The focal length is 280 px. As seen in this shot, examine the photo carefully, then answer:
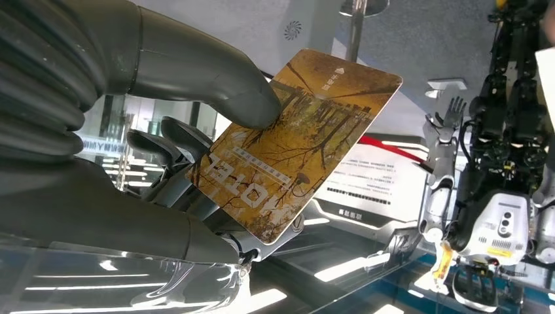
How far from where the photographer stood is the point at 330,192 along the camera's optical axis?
26.874 ft

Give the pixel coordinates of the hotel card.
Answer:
(294, 147)

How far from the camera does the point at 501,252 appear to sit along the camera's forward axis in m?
1.459

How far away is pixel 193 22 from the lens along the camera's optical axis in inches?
102.91

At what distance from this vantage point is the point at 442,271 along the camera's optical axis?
163.5cm

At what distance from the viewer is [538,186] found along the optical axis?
4.990 feet

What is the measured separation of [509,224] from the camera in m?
1.451

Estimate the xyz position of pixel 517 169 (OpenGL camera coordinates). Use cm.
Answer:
(133.3, -4.9, -154.8)

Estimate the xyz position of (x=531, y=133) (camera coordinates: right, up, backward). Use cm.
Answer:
(140.3, 15.4, -154.1)

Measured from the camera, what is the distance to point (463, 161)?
1.636 metres

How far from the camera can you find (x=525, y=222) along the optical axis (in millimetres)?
1450
